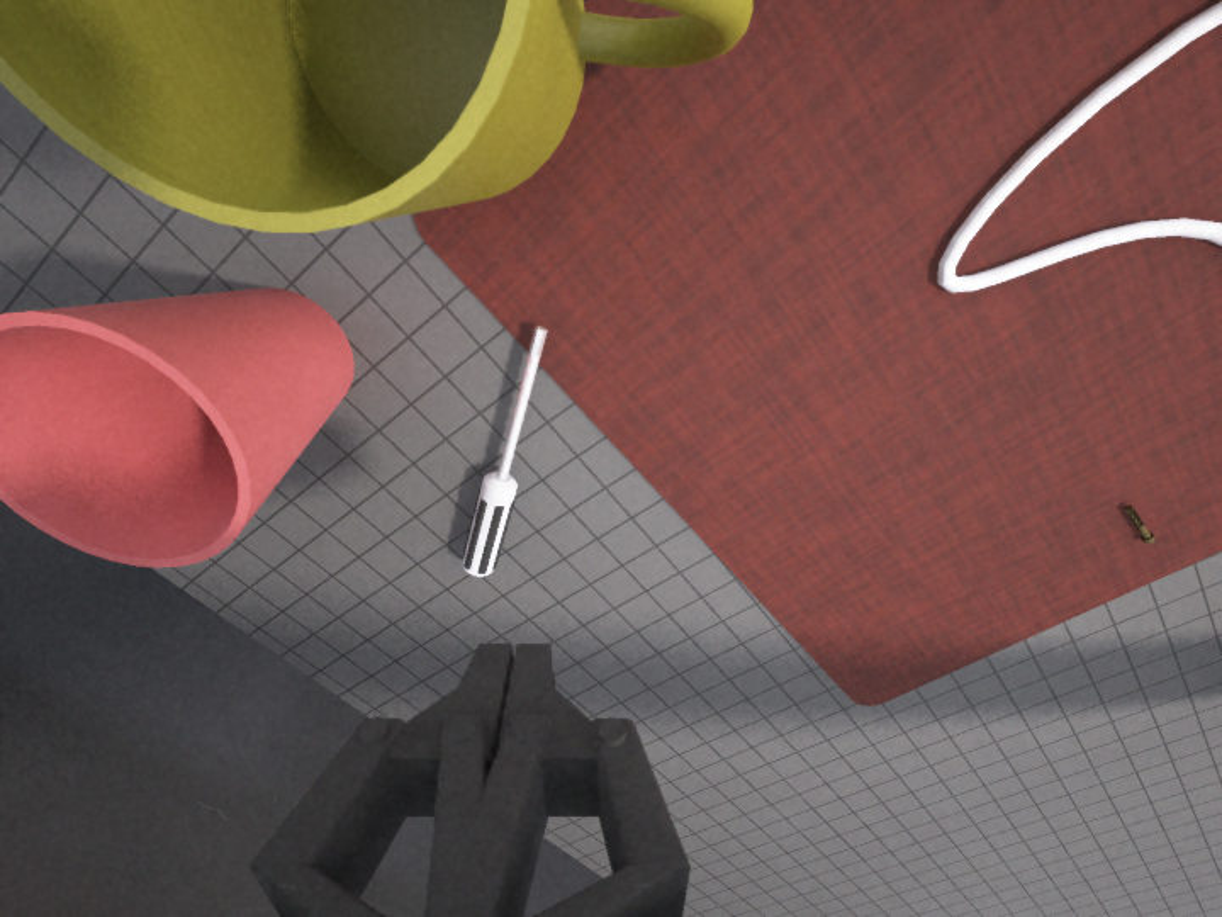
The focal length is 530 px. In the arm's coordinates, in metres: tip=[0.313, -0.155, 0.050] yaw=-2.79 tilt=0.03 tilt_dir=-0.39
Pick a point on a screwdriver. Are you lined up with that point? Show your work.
Screwdriver: pixel (499, 483)
Going straight down, the gripper lands at: (566, 434)
Error right in the picture ≈ -0.027 m
Error up in the picture ≈ -0.016 m
Picture right, in the arm's axes = (cos(yaw), sin(yaw)) = (cos(-2.79), sin(-2.79)) = (-0.939, -0.344)
Picture up, in the arm's axes = (-sin(yaw), cos(yaw)) = (0.344, -0.939)
Move = error right × picture right + error up × picture up = -0.027 × (-0.939, -0.344) + (-0.016) × (0.344, -0.939) = (0.020, 0.024) m
Target = tip + move = (0.313, -0.155) + (0.020, 0.024) = (0.333, -0.131) m
Length of the move = √(0.020² + 0.024²) = 0.031 m
Lined up (within 0.02 m)? 0.031 ≥ 0.02, so no
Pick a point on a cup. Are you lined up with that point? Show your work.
Cup: pixel (143, 435)
Going straight down, the gripper lands at: (566, 434)
Error right in the picture ≈ -0.131 m
Error up in the picture ≈ 0.020 m
Picture right, in the arm's axes = (cos(yaw), sin(yaw)) = (cos(-2.79), sin(-2.79)) = (-0.939, -0.344)
Picture up, in the arm's axes = (-sin(yaw), cos(yaw)) = (0.344, -0.939)
Move = error right × picture right + error up × picture up = -0.131 × (-0.939, -0.344) + 0.020 × (0.344, -0.939) = (0.130, 0.026) m
Target = tip + move = (0.313, -0.155) + (0.130, 0.026) = (0.443, -0.129) m
Length of the move = √(0.130² + 0.026²) = 0.133 m
Lined up (within 0.02 m)? 0.133 ≥ 0.02, so no
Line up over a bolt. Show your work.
Bolt: pixel (1139, 525)
Going straight down, the gripper lands at: (566, 434)
Error right in the picture ≈ 0.250 m
Error up in the picture ≈ -0.038 m
Picture right, in the arm's axes = (cos(yaw), sin(yaw)) = (cos(-2.79), sin(-2.79)) = (-0.939, -0.344)
Picture up, in the arm's axes = (-sin(yaw), cos(yaw)) = (0.344, -0.939)
Move = error right × picture right + error up × picture up = 0.250 × (-0.939, -0.344) + (-0.038) × (0.344, -0.939) = (-0.248, -0.050) m
Target = tip + move = (0.313, -0.155) + (-0.248, -0.050) = (0.065, -0.205) m
Length of the move = √((-0.248)² + (-0.050)²) = 0.253 m
Already lined up (within 0.02 m)? 0.253 ≥ 0.02, so no
